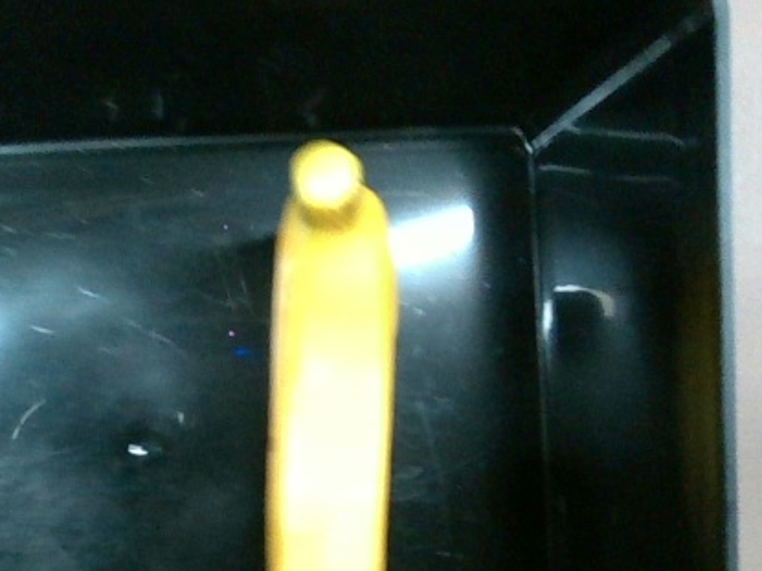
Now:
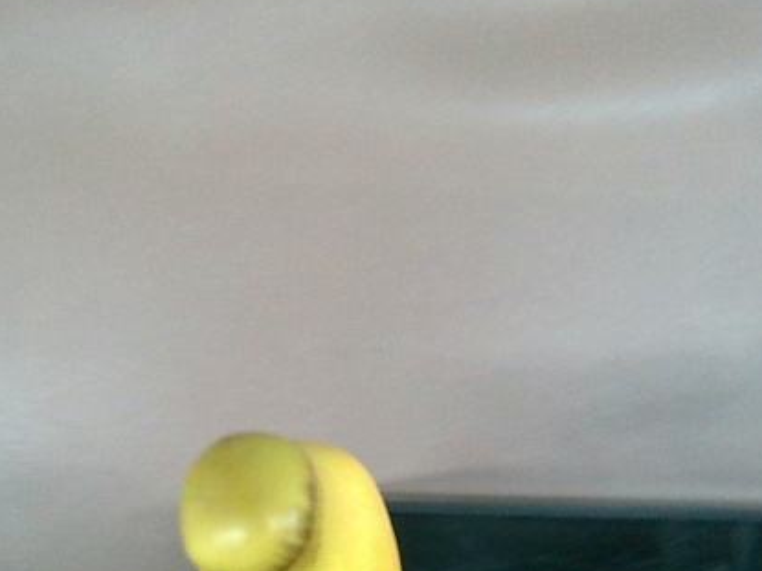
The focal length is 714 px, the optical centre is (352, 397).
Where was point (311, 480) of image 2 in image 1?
moved
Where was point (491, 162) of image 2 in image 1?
out of view
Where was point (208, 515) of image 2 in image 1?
moved
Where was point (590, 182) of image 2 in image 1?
out of view
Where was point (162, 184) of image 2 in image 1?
out of view
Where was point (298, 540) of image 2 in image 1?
moved
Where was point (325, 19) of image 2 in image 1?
out of view
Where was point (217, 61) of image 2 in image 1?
out of view
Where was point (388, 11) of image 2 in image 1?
out of view
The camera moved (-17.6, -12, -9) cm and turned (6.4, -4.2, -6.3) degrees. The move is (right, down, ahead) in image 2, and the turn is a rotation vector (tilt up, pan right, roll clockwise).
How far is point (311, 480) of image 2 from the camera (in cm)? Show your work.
Match in image 1: it moved, so can't triangulate
Estimated depth ≈ 12.0 cm
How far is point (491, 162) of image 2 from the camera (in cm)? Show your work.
Match in image 1: out of view, so can't triangulate
Estimated depth ≈ 35.0 cm
